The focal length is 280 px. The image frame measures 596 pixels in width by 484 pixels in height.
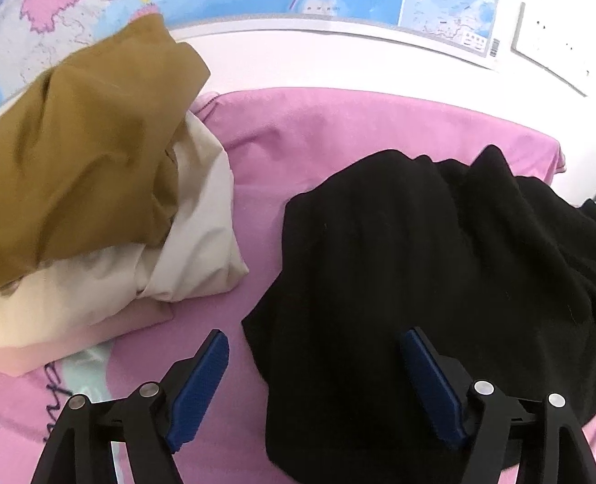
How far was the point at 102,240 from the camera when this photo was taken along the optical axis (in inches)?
4.45

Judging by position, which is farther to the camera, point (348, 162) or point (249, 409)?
point (348, 162)

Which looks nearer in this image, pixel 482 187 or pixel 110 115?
pixel 110 115

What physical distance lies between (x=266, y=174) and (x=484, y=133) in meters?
0.290

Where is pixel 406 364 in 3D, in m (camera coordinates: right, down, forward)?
(0.044, 0.049, 0.100)

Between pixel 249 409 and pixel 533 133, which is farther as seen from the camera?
pixel 533 133

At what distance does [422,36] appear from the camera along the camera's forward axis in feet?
0.715

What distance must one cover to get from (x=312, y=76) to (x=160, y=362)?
29.1 cm

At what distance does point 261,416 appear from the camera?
5.18 inches

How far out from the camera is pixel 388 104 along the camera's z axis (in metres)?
0.271

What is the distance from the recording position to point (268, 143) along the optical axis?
0.925ft

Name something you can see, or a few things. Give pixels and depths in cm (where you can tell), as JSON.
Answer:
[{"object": "mustard cloth", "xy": [66, 163]}, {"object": "black garment", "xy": [452, 258]}, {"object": "pink bed sheet", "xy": [361, 117], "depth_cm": 27.6}]

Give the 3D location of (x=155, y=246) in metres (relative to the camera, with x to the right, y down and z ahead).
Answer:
(-0.080, 0.001, 0.143)

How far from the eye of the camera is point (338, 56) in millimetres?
240

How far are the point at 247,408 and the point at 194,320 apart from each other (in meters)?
0.069

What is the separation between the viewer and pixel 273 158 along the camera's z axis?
0.290 m

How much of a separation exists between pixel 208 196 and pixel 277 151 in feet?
0.480

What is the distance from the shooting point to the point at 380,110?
274 mm
